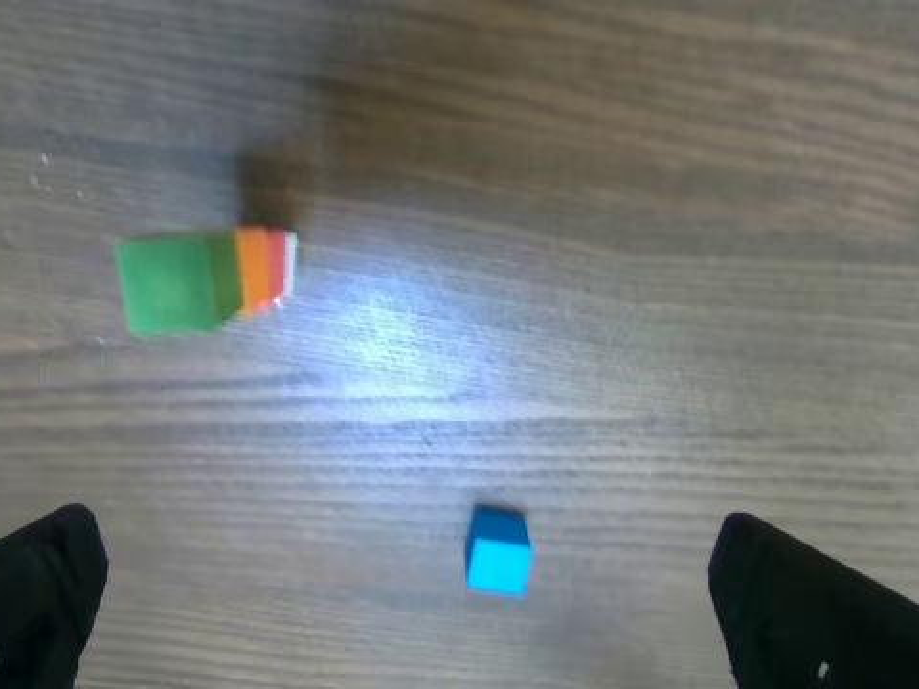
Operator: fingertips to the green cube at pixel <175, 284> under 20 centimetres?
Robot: Yes.
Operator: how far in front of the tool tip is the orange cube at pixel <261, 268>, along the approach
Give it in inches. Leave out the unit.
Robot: 5.0
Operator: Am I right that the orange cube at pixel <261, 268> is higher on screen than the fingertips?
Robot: Yes.
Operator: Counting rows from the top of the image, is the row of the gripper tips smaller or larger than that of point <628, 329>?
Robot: Larger.
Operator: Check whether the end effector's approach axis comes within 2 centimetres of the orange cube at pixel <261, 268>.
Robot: No.
